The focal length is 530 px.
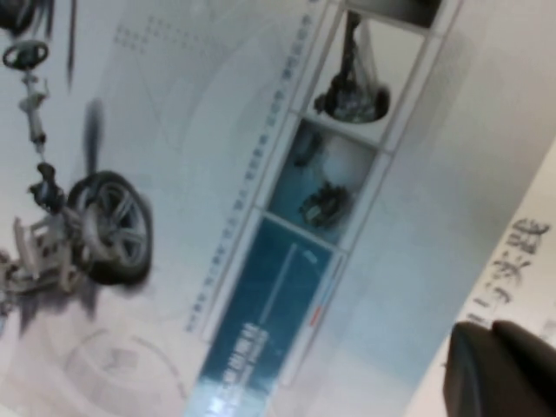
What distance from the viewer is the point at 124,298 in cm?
16.4

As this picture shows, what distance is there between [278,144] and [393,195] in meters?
0.04

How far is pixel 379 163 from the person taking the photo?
145 millimetres

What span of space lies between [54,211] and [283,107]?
3.05 inches

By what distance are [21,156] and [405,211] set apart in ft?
0.38

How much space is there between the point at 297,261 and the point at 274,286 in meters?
0.01

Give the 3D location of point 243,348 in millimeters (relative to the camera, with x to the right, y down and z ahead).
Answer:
(-10, 39, 159)

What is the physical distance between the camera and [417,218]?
146 mm

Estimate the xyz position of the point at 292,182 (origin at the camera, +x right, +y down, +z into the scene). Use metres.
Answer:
(0.005, -0.011, 0.150)

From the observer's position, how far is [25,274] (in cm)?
16.9

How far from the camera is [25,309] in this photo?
171 mm

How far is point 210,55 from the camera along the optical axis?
150 millimetres

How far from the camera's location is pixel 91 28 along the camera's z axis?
0.510 ft

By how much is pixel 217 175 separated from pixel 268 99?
2.6cm

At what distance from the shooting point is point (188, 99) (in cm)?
15.2

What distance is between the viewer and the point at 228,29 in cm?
14.8

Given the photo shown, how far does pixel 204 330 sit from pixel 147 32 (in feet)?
0.29

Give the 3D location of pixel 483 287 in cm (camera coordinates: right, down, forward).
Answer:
(5.6, 1.8, 14.4)
